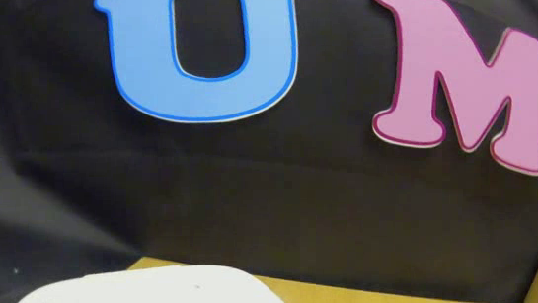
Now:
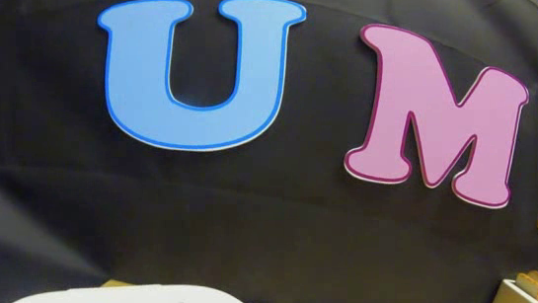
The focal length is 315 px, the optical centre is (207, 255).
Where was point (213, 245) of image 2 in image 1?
[244, 218]
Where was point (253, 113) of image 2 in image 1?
[269, 79]
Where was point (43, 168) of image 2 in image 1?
[65, 153]
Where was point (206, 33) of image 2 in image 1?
[208, 3]
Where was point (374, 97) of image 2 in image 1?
[397, 57]
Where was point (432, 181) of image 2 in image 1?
[469, 144]
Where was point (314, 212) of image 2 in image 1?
[346, 180]
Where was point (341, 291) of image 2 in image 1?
[379, 263]
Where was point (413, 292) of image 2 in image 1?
[454, 263]
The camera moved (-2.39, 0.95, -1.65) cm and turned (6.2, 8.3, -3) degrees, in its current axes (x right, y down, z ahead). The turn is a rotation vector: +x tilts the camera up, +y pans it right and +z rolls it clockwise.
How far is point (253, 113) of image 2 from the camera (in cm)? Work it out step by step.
Match in image 1: (269, 79)
Lens distortion: too large to triangulate
Depth by eye ≈ 40.8 cm
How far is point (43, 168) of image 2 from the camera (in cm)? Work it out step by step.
Match in image 1: (65, 153)
Lens distortion: too large to triangulate
Depth by eye ≈ 52.7 cm
